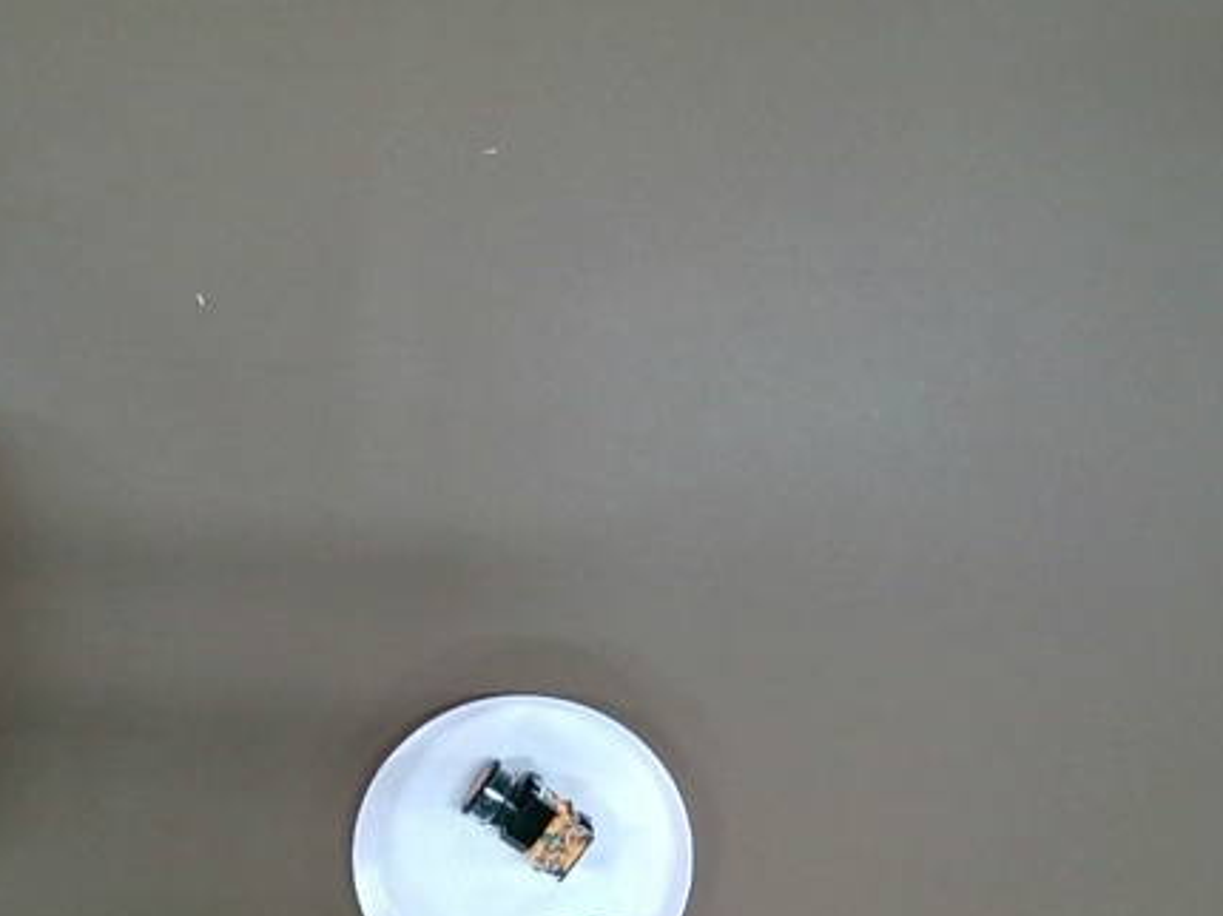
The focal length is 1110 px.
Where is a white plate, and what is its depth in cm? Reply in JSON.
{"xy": [445, 891], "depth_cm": 61.4}
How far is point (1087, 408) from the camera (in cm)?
59.1
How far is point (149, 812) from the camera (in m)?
0.602
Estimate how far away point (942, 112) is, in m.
0.566
